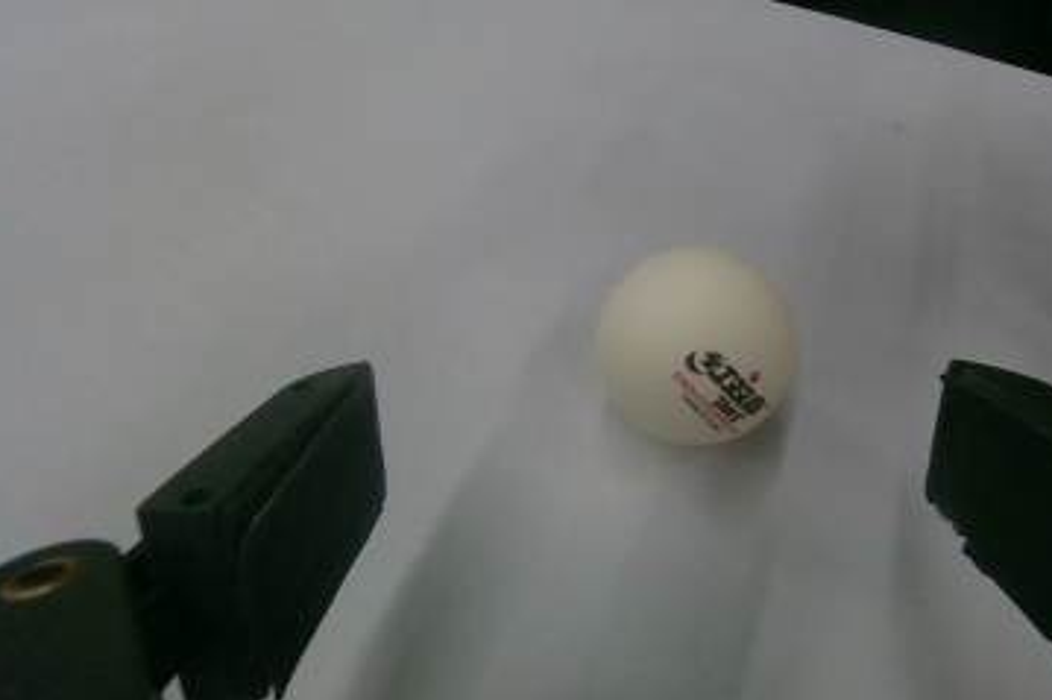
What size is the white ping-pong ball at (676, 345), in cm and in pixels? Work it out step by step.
Actual size: about 3.7 cm
Edge pixels: (596, 345), (795, 345)
Apparent size = 795 - 596 = 199 px
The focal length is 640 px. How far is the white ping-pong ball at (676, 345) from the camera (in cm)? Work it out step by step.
Depth = focal length * actual size / apparent size = 640 * 3.7 / 199 = 11.9 cm
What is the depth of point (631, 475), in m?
0.133
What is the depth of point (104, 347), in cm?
14.2
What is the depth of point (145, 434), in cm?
12.9
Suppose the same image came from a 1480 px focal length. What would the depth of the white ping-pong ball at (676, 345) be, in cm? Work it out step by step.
Depth = focal length * actual size / apparent size = 1480 * 3.7 / 199 = 27.5 cm
